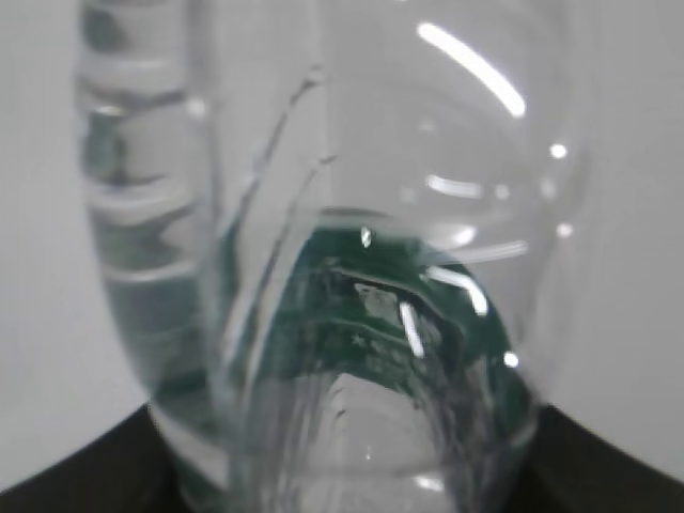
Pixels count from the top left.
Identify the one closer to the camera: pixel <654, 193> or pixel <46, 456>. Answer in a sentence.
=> The closer one is pixel <46, 456>.
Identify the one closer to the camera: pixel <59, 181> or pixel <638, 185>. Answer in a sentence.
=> The closer one is pixel <59, 181>.
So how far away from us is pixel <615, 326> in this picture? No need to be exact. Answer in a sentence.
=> That's 324 millimeters.
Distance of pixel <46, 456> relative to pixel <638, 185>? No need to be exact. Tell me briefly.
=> 379 millimeters or so.
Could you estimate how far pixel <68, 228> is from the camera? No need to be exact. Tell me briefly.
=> Roughly 297 millimeters from the viewpoint.
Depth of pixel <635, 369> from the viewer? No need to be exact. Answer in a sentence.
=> I'd estimate 325 millimeters.
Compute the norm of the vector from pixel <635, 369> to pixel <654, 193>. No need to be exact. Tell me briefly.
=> roughly 110 millimeters
